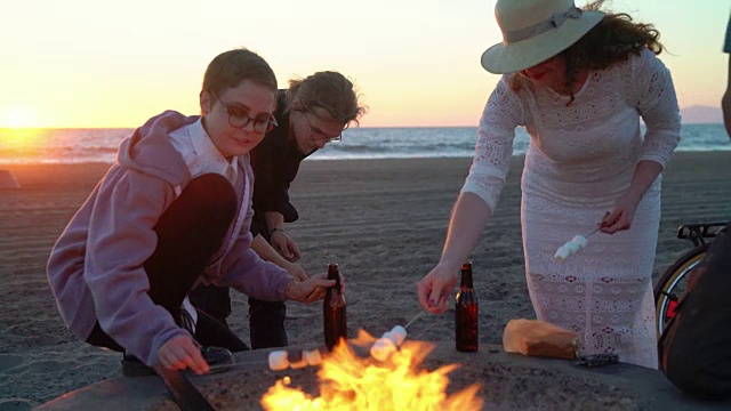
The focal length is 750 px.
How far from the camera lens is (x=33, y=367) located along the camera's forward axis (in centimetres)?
439

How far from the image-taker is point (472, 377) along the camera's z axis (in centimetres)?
276

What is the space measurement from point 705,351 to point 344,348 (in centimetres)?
128

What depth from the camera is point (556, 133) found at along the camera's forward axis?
10.7 ft

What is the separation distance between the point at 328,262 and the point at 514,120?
446 centimetres

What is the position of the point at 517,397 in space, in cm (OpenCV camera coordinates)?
(55, 70, 270)

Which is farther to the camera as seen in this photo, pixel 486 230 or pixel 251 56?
pixel 486 230

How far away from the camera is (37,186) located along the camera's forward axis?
1409 centimetres

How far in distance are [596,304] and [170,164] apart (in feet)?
6.62

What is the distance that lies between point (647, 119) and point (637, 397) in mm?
1384

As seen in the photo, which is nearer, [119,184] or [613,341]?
[119,184]

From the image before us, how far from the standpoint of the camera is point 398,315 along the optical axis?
5578mm

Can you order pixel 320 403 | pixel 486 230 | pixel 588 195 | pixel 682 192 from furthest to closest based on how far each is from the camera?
pixel 682 192 > pixel 486 230 > pixel 588 195 > pixel 320 403

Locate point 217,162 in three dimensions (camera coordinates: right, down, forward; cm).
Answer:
(-57, -17, 288)

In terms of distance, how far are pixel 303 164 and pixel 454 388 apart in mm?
19266

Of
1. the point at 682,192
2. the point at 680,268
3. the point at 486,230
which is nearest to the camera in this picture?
the point at 680,268

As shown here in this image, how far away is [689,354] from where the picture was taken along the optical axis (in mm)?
2248

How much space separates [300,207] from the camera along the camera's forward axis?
37.8 ft

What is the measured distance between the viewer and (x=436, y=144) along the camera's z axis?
39.4m

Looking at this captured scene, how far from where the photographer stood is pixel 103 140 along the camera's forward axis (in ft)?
152

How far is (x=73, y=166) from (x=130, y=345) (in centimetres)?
1978

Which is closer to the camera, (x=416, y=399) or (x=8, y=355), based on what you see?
(x=416, y=399)

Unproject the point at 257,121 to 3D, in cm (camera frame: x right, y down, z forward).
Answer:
(-41, -32, 285)
